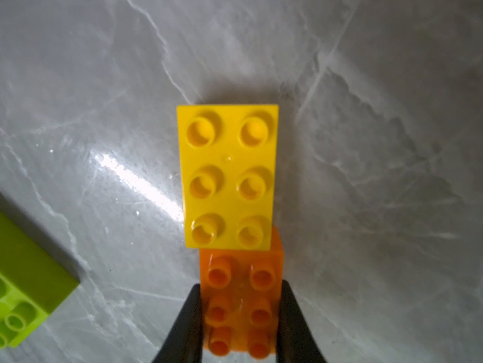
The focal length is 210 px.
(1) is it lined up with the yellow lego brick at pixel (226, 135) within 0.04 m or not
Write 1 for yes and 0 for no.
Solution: 0
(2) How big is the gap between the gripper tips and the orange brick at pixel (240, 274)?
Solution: 2.4 cm from the fingertips.
